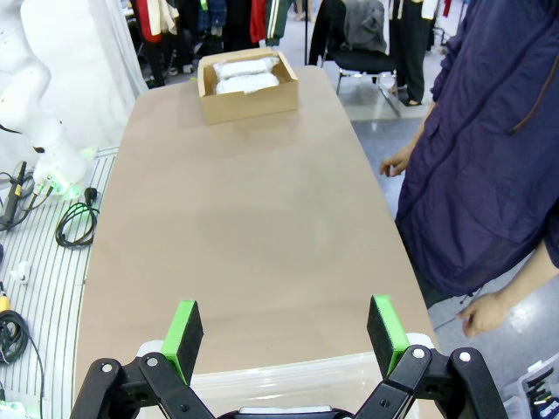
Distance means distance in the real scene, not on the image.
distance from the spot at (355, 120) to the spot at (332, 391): 2.110 meters
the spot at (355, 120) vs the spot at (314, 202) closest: The spot at (314, 202)
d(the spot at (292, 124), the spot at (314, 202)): 0.253 meters
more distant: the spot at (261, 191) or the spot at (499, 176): The spot at (261, 191)
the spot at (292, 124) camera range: 0.759 meters
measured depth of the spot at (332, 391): 0.400 meters
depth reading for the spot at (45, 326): 0.594 meters
